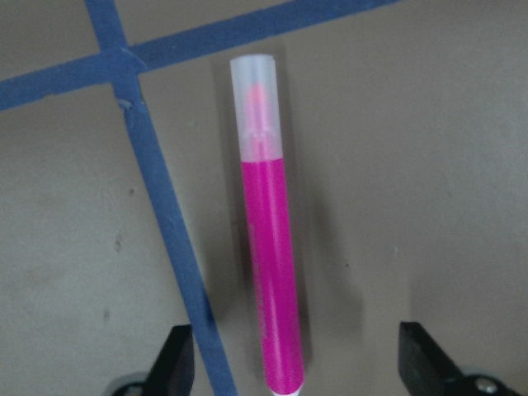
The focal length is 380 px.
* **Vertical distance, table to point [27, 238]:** 0.00 m
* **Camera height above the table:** 0.15 m
